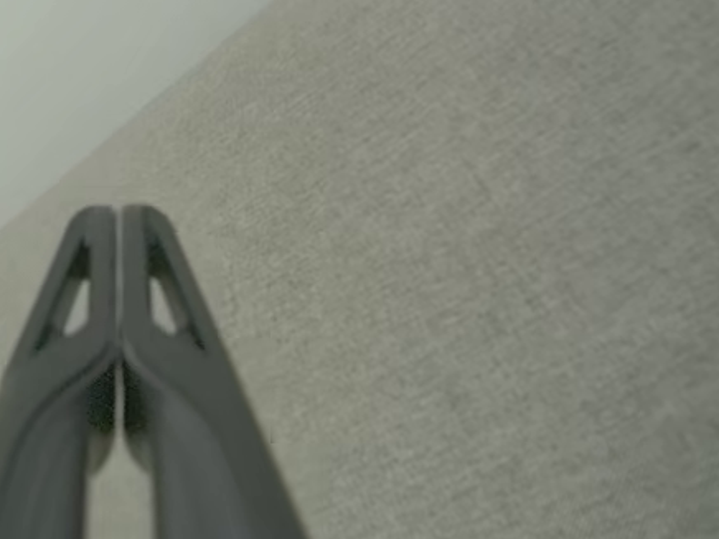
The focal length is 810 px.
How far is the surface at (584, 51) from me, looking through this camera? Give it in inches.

around 10.1 inches

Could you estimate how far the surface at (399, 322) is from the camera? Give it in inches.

around 9.4 inches

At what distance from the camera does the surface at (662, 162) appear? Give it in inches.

around 8.8 inches

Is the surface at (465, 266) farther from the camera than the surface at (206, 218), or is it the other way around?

the surface at (206, 218)

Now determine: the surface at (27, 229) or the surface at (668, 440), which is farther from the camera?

the surface at (27, 229)

